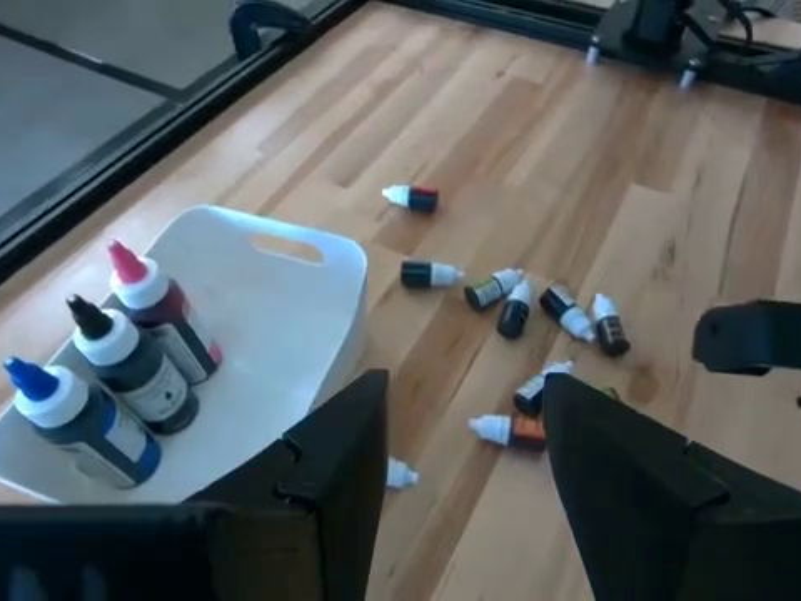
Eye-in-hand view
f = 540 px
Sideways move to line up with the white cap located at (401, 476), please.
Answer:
Left by 26mm.
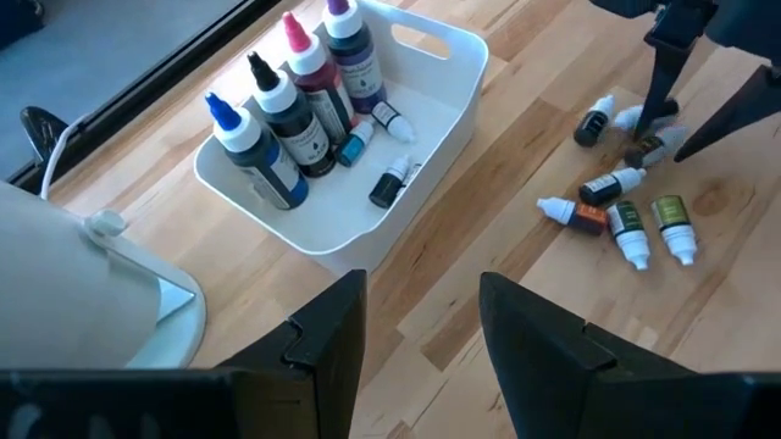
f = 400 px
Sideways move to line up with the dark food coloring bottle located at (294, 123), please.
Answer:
Left by 84mm.
